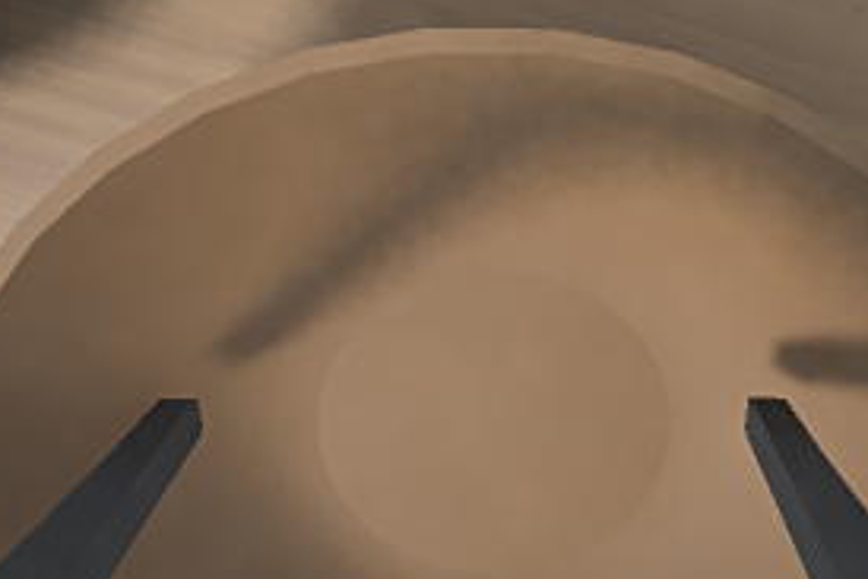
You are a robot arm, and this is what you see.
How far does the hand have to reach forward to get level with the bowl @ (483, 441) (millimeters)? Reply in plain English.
Roughly 18 mm ahead of the tips.

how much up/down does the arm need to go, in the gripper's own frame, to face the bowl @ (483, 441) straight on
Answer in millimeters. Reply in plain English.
I'd say 21 mm down.

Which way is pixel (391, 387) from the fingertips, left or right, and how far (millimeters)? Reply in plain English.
19 mm left.

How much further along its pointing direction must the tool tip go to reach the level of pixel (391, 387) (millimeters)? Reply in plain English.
18 mm in the pointing direction.

